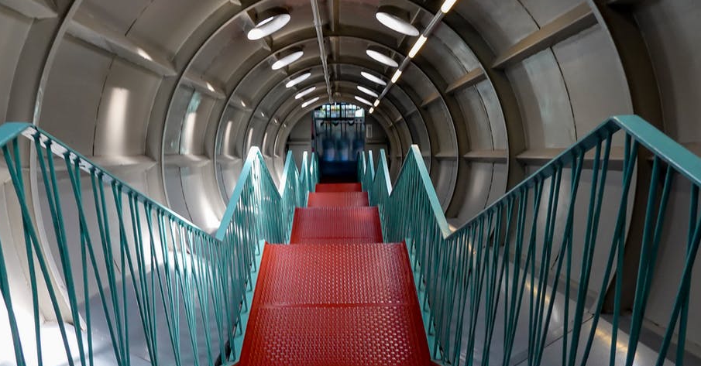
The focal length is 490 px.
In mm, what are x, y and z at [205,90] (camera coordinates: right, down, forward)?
(-2511, -1608, 8312)

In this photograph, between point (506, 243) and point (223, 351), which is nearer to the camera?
point (506, 243)

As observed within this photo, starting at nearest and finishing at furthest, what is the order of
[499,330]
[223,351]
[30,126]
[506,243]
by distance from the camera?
[30,126], [506,243], [223,351], [499,330]

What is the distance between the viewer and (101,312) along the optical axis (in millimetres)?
4359

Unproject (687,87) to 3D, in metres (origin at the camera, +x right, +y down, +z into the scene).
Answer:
(2.41, -0.69, 3.64)

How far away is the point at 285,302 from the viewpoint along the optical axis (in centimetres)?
438

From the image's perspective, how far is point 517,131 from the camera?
22.9ft

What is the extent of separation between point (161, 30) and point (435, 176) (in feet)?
30.4

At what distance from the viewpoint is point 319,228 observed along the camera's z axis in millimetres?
7475

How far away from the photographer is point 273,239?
621 centimetres

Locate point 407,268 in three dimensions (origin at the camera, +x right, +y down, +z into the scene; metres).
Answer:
(0.55, 0.84, 4.90)

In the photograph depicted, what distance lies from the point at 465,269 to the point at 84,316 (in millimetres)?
3161

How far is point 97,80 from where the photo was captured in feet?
16.6

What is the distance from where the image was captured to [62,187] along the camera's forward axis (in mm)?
4546

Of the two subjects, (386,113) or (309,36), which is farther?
(386,113)

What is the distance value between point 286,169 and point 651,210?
6.11 meters

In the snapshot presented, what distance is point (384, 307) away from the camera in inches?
165

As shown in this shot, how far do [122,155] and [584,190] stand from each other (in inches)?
212

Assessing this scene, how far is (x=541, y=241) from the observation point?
636 centimetres

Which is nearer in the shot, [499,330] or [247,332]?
[247,332]

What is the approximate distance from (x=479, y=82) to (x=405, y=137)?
10.6m

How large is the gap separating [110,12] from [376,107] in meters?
15.9

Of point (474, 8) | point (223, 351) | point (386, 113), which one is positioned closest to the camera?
point (223, 351)
